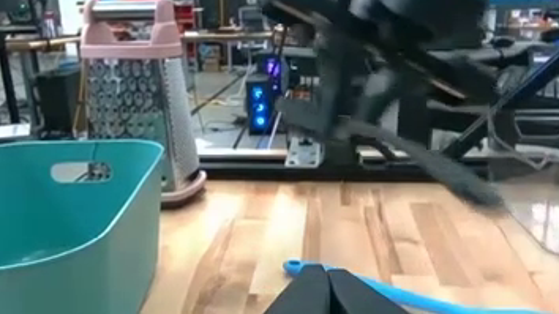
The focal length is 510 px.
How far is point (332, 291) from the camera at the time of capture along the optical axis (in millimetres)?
93

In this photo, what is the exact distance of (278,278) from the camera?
45.9 cm

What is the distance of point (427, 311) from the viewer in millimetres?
393

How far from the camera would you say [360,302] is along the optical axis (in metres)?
0.09

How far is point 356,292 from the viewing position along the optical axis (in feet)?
0.30

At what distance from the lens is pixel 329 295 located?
3.58 inches
